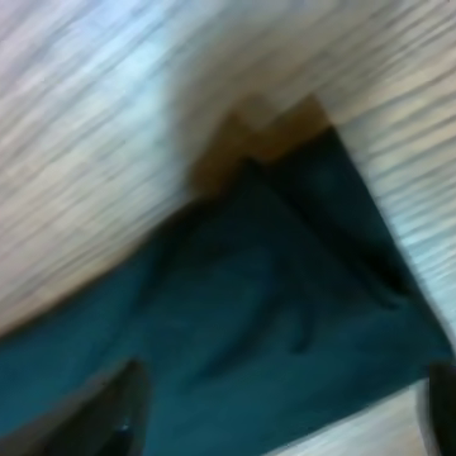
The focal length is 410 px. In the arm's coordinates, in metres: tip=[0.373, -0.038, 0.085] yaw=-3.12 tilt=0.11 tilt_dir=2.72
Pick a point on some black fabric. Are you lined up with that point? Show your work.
Black fabric: pixel (264, 305)
Where the gripper would land: (264, 212)
Error right in the image: about -0.001 m
Error up in the image: about -0.050 m
Image right, in the arm's axes = (cos(yaw), sin(yaw)) = (cos(-3.12), sin(-3.12)) = (-1.000, -0.022)
Image up, in the arm's axes = (-sin(yaw), cos(yaw)) = (0.022, -1.000)
Move = error right * image right + error up * image up = -0.001 * (-1.000, -0.022) + (-0.050) * (0.022, -1.000) = (0.000, 0.050) m
New position = tip + move = (0.373, -0.038) + (0.000, 0.050) = (0.373, 0.012) m
Distance to move = sqrt(0.000^2 + 0.050^2) = 0.050 m
Lined up (within 0.02 m)? 0.050 >= 0.02, so no
